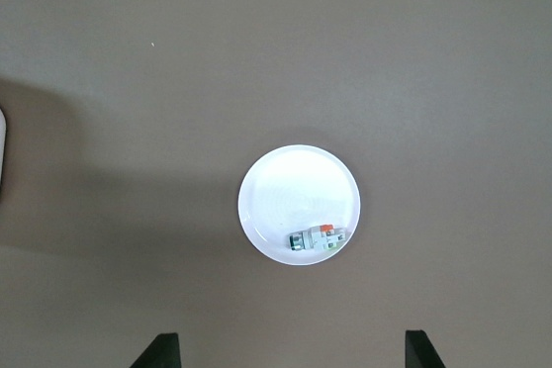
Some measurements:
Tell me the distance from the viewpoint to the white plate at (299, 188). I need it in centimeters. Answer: 58.8 centimeters
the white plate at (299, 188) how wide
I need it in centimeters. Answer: 18.4 centimeters
